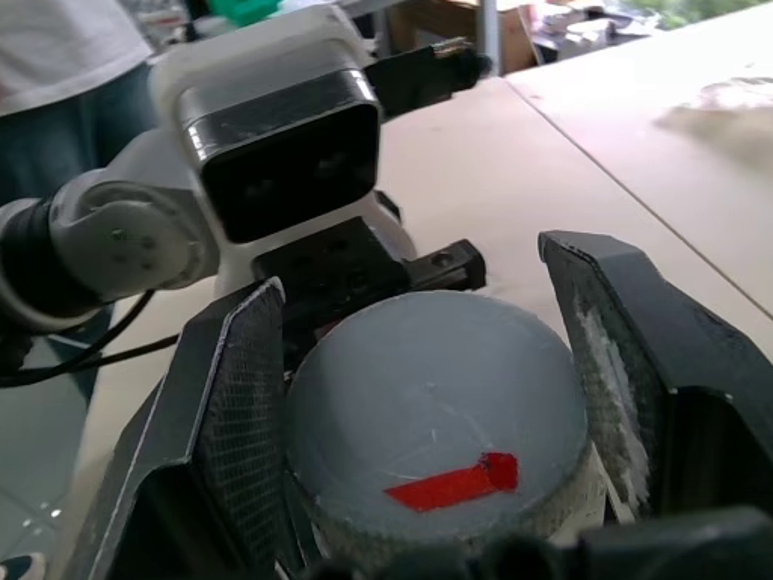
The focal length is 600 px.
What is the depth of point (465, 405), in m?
0.09
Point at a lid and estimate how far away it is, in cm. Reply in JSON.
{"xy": [438, 402], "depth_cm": 9.5}
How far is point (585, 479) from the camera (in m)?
0.09
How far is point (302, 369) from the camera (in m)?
0.11
